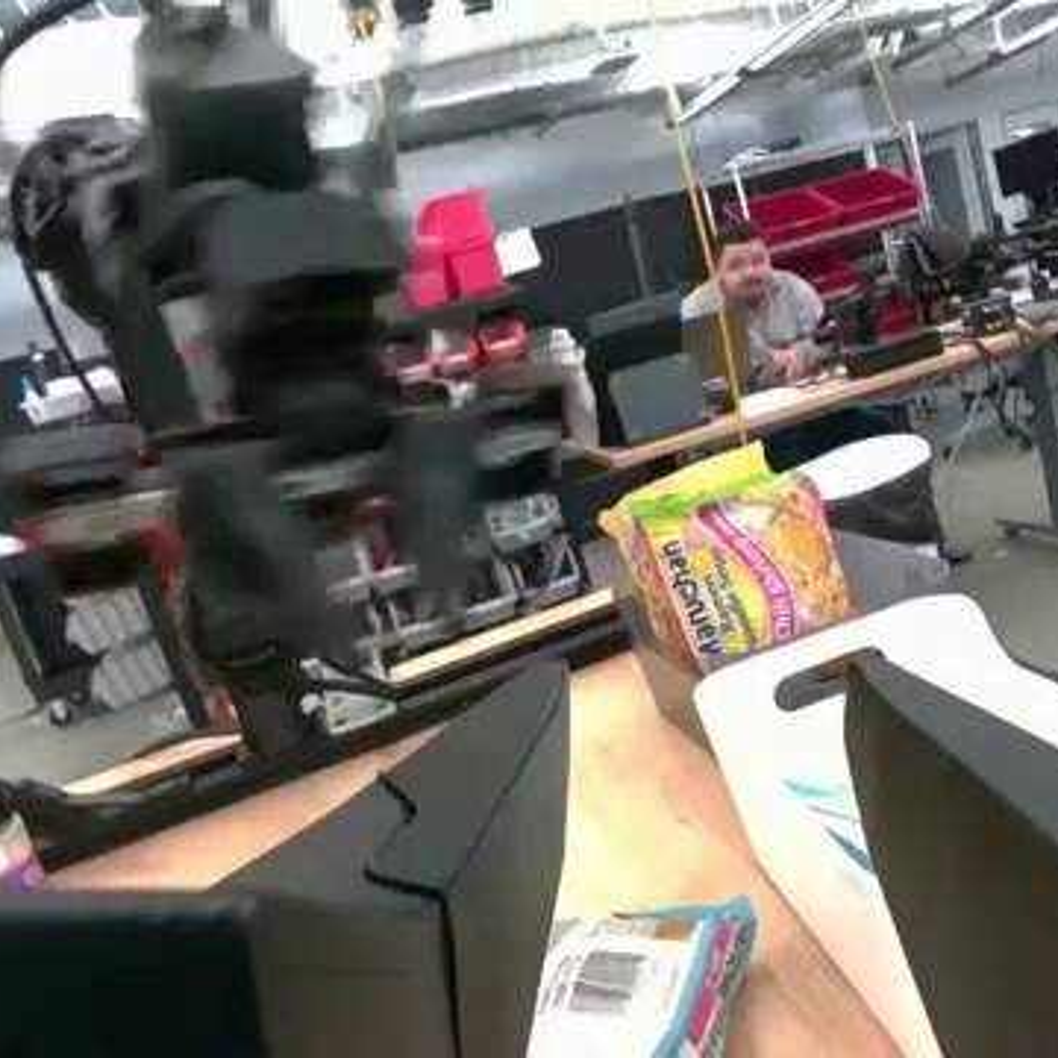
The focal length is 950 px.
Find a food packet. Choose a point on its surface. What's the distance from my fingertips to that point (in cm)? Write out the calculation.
Where the fingertips would meet: at (706, 696), depth ≈ 10.9 cm
Food packet: at (721, 533), depth ≈ 58.1 cm
Forward = object depth - fingertip depth = 58.1 - 10.9 = 47.2 cm
Right of the fingertips ≈ 5.5 cm
Down from the fingertips ≈ -1.9 cm
Straight-line distance = sqrt(forward^2 + right^2 + down^2) = sqrt(47.2^2 + 5.5^2 + (-1.9)^2) = 47.6 cm
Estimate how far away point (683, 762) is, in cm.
53.8
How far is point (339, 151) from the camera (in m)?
0.326
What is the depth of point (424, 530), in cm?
31.3
